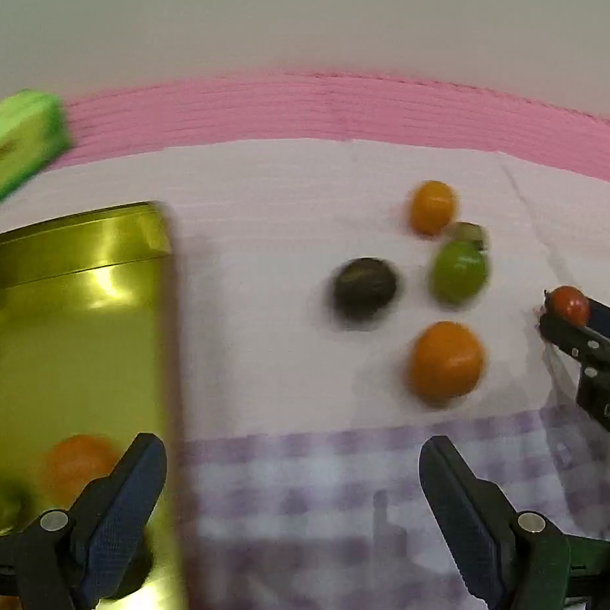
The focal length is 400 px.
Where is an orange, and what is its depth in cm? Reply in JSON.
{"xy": [446, 363], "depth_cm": 17.7}
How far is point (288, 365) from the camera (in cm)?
20.7
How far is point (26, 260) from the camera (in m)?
0.213
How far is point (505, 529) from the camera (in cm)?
6.9
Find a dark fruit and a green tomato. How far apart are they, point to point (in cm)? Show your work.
Dark fruit: pixel (367, 284), depth: about 20.1 cm
Green tomato: pixel (457, 269), depth: about 21.0 cm
Difference across the image: about 5.6 cm
Depth difference = 21.0 - 20.1 = 0.9 cm
Distance = sqrt(difference across the image^2 + depth difference^2) = sqrt(5.6^2 + 0.9^2) = 5.7 cm
